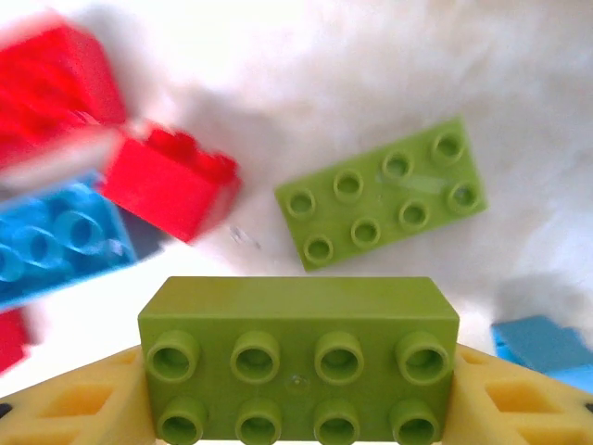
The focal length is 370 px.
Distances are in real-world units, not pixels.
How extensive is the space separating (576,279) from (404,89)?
0.090 meters

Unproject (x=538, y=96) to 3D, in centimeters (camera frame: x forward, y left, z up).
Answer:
(11.8, -7.9, 4.2)

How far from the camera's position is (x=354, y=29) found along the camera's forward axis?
0.118 metres

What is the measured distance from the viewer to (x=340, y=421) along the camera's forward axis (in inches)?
3.03

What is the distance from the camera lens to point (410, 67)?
0.391 feet

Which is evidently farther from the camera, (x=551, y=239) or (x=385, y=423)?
(x=551, y=239)

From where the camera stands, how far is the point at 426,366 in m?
0.075

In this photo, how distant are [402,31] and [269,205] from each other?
0.237 ft

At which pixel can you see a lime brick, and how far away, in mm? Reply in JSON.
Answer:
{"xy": [298, 356], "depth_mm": 72}

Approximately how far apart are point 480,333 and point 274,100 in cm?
11.2

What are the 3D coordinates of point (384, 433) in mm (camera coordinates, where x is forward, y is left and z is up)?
(78, -19, -45)

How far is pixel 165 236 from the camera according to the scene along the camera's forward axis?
0.448ft

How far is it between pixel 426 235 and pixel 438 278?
17 millimetres

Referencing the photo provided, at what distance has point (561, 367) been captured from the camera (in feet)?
0.343

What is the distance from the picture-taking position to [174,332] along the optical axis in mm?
71

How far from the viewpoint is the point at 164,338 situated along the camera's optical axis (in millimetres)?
70

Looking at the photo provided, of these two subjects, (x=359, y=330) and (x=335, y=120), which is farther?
(x=335, y=120)
